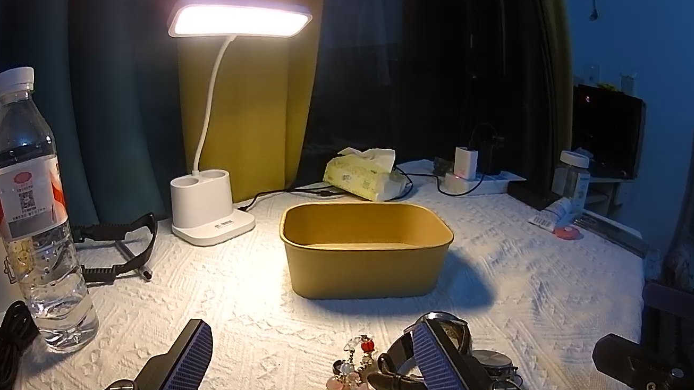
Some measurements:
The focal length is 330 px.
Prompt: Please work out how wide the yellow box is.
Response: 0.145 m.

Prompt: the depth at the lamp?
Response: 0.431 m.

